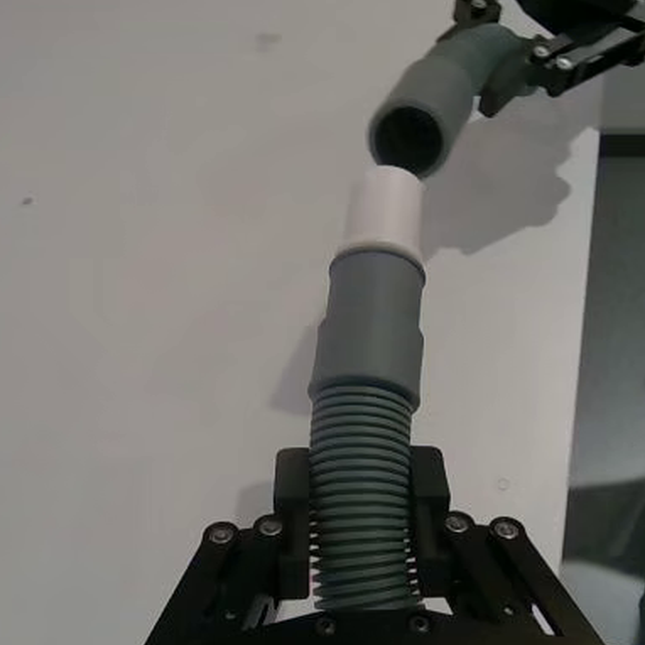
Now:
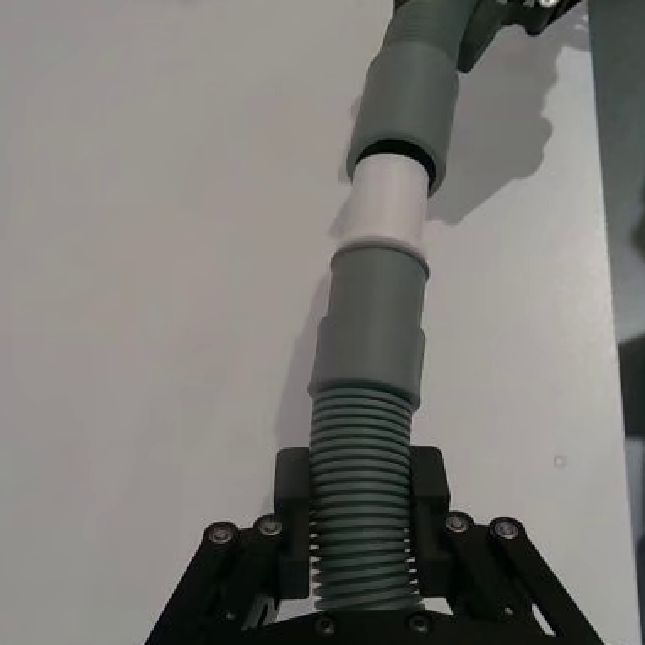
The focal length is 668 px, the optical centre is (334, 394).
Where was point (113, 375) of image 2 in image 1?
[113, 333]
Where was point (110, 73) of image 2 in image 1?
[181, 92]
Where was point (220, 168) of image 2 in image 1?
[253, 180]
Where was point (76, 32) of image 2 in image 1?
[162, 57]
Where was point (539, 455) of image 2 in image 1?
[483, 476]
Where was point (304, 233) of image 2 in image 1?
[312, 246]
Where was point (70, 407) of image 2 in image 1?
[67, 353]
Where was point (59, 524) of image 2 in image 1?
[27, 453]
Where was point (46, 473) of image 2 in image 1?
[29, 406]
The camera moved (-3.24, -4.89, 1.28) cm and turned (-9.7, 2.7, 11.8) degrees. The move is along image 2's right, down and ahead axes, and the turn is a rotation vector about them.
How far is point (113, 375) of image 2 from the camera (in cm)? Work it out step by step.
In image 1: (113, 333)
Lens distortion: small
With the camera's turn undone = (113, 333) rotated by (9.7, -2.7, -11.8) degrees = (52, 267)
Shift in y = 267 - 375 = -108 px
Pixels from centre = 267 - 394 = -127 px
Depth = (focal length * move down - pixels from centre * move ahead) / shift = (668 * (-4.89) - (-127) * 1.28) / (-108) = (-3266.52 - (-162.56)) / (-108) = -3103.96 / (-108) = 28.7 cm
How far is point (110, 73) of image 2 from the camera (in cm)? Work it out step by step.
In image 1: (181, 92)
Lens distortion: small
With the camera's turn undone = (181, 92) rotated by (9.7, -2.7, -11.8) degrees = (53, -15)
Shift in y = -15 - 73 = -88 px
Pixels from centre = -15 - 394 = -409 px
Depth = (focal length * move down - pixels from centre * move ahead) / shift = (668 * (-4.89) - (-409) * 1.28) / (-88) = (-3266.52 - (-523.52)) / (-88) = -2743 / (-88) = 31.2 cm
